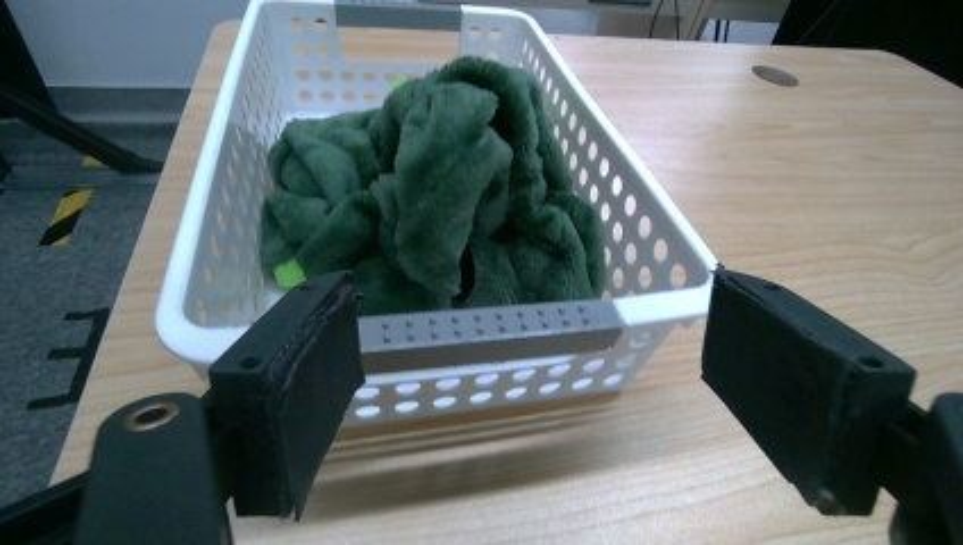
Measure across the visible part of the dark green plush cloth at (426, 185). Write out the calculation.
Actual span ≈ 14.1 cm
Opposite edges: (268, 197), (567, 175)
Span in the image = √((567 − 268)² + (197 − 175)²) = 300 px
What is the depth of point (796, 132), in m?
0.427
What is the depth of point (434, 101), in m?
0.187
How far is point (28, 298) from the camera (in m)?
0.912
